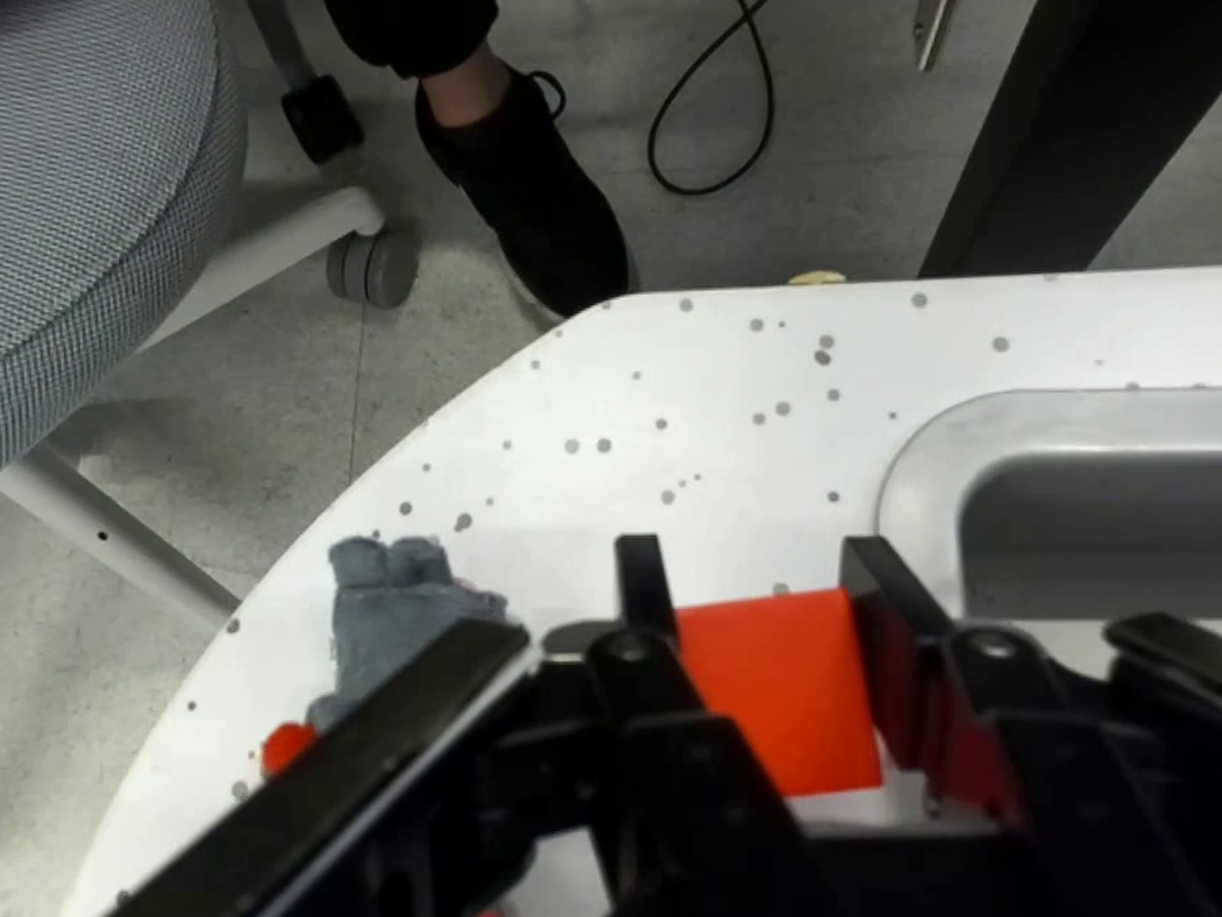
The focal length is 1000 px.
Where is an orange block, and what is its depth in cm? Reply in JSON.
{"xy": [769, 649], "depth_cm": 16.2}
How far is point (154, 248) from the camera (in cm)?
36.5
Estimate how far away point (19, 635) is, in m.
0.81
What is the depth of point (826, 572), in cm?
18.8
